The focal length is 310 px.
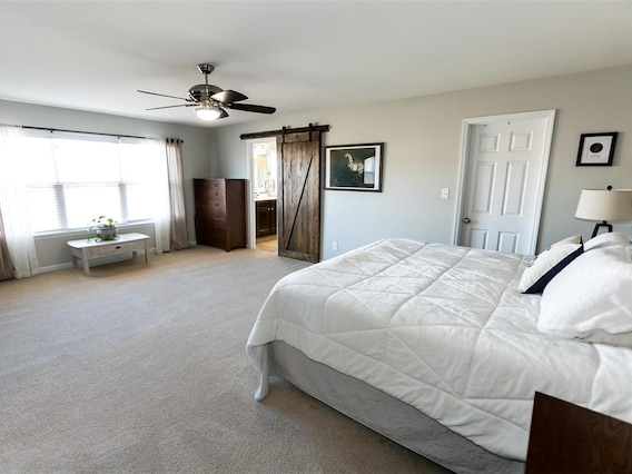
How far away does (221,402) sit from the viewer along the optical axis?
198cm

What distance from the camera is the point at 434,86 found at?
3.50 meters

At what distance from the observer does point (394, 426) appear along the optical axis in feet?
5.40

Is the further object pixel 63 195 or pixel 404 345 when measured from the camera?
pixel 63 195

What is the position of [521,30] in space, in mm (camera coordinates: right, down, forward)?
(1402, -1418, 2196)

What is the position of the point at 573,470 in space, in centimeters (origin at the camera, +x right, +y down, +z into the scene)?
(66, 60, 83)

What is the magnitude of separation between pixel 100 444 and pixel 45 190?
432 cm

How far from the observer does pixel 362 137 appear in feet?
14.6

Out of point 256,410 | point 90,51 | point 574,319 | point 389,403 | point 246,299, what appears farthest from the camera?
point 246,299

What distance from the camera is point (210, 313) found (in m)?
3.24

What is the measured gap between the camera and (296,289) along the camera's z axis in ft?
6.38

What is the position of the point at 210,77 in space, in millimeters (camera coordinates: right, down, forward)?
(-1067, -1607, 3062)

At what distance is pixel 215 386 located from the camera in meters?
2.13

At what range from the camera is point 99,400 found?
6.37 feet

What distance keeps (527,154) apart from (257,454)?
3761 millimetres

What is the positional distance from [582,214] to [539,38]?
56.2 inches

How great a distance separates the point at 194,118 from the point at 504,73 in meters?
4.53

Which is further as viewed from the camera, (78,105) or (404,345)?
(78,105)

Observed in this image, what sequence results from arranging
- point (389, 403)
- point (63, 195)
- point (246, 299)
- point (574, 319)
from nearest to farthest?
point (574, 319), point (389, 403), point (246, 299), point (63, 195)

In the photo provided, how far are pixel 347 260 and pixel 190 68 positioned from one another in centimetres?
227

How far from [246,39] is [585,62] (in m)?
2.92

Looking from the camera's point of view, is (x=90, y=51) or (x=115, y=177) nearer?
(x=90, y=51)

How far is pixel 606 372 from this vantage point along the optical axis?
1176 mm
